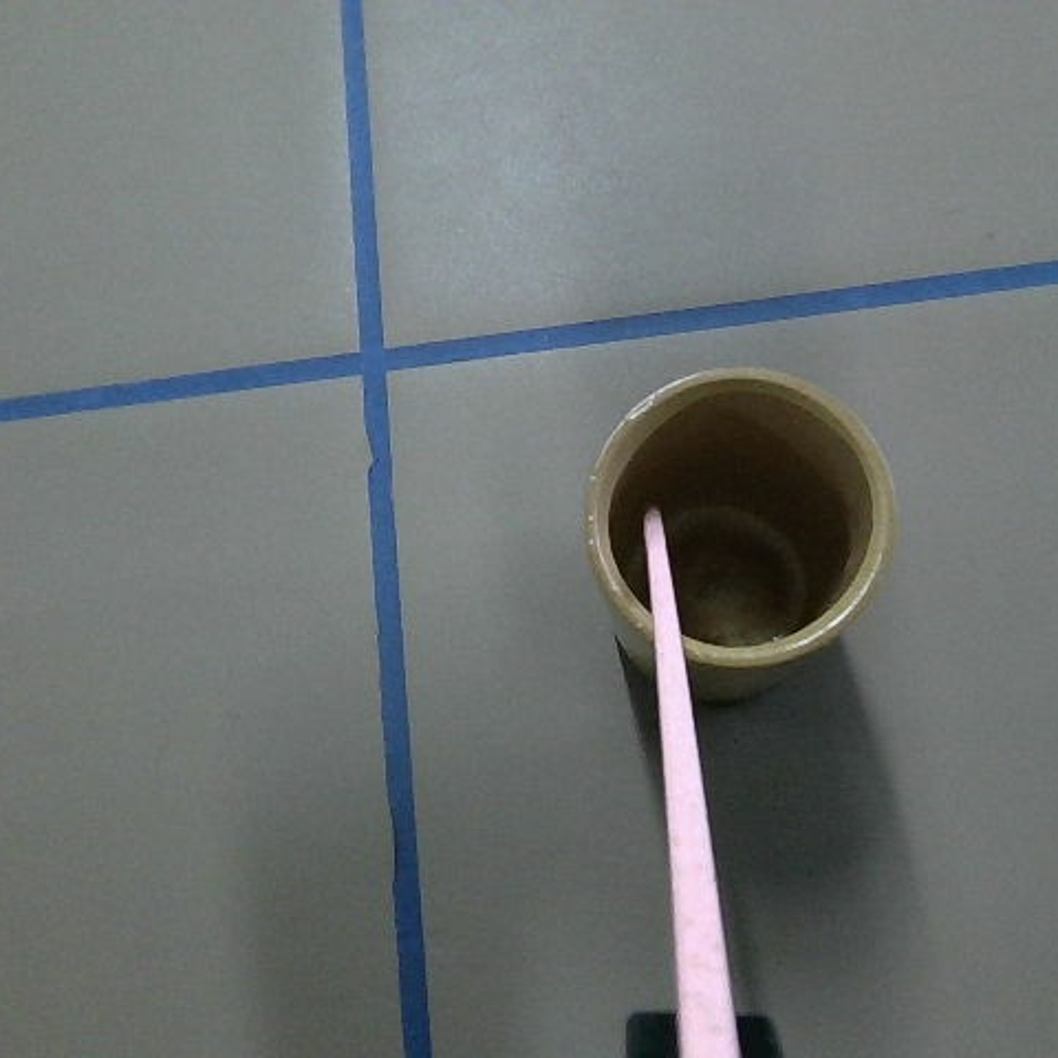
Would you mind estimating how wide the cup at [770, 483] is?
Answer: 3.4 inches
